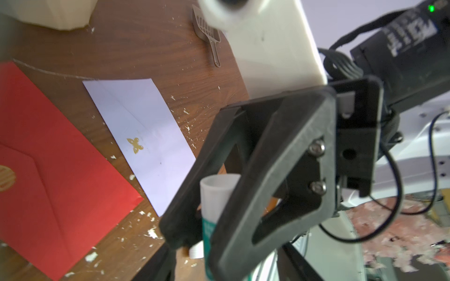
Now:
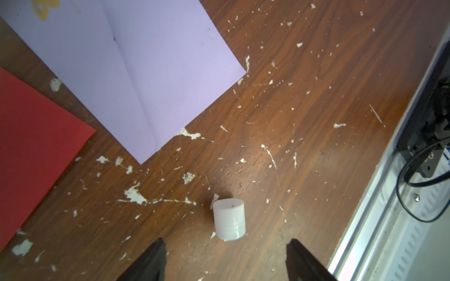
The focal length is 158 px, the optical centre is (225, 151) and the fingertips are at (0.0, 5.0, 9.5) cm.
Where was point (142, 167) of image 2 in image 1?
[158, 218]
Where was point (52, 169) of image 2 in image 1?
[120, 215]
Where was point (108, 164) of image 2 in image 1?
[144, 215]
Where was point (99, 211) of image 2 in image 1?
[133, 240]
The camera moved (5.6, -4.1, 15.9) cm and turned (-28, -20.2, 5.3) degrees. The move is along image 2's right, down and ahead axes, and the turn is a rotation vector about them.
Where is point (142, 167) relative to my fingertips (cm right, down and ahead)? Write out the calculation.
Match in image 1: (158, 218)
Lens distortion: small
Corrected for the turn = (158, 218) rotated by (28, 20.2, -5.3) degrees = (223, 137)
Disparity in x = 223 − 142 = 81 px
Pixels from centre = 223 − 225 = -2 px
Depth = (focal length × move right − pixels from centre × move ahead) ÷ disparity = (158 × 5.6 − (-2) × 15.9) ÷ 81 = (884.8 − (-31.8)) ÷ 81 = 916.6 ÷ 81 = 11.3 cm
Right of the camera ≈ -6.0 cm
Down from the camera ≈ 1.0 cm
Offset = (right, down, depth) − fingertips = (-6.0, 1.0, 11.3) − (0.0, 5.0, 9.5) = (-6.0, -4.0, 1.8) cm
Between the fingers? no
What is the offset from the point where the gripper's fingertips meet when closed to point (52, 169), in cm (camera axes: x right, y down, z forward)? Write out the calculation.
Match in image 1: (120, 215)
Lens distortion: small
Corrected for the turn = (120, 215) rotated by (28, 20.2, -5.3) degrees = (194, 136)
Disparity in x = 194 − 52 = 142 px
Pixels from centre = 194 − 225 = -31 px
Depth = (focal length × move right − pixels from centre × move ahead) ÷ disparity = (158 × 5.6 − (-31) × 15.9) ÷ 142 = (884.8 − (-492.9)) ÷ 142 = 1377.7 ÷ 142 = 9.7 cm
Right of the camera = (x − centre x) × depth ÷ focal length = (52 − 225) × 9.7 ÷ 158 = -10.6 cm
Down from the camera = (y − centre y) × depth ÷ focal length = (169 − 151) × 9.7 ÷ 158 = 1.1 cm
Offset = (right, down, depth) − fingertips = (-10.6, 1.1, 9.7) − (0.0, 5.0, 9.5) = (-10.6, -3.9, 0.2) cm
Between the fingers? no
